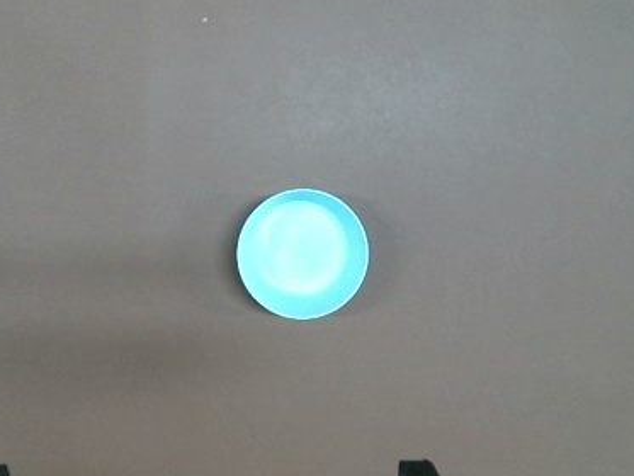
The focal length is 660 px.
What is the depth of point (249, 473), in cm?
66.9
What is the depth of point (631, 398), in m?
0.661
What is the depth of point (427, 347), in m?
0.656
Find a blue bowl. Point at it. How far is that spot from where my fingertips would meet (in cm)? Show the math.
Where the fingertips would meet: pixel (205, 473), depth ≈ 16.4 cm
Blue bowl: pixel (303, 247), depth ≈ 63.8 cm
Forward = object depth − fingertip depth = 63.8 − 16.4 = 47.4 cm
Right of the fingertips ≈ 6.3 cm
Down from the fingertips ≈ -4.7 cm
Total distance = √(forward² + right² + down²) = √(47.4² + 6.3² + (-4.7)²) = 48.0 cm
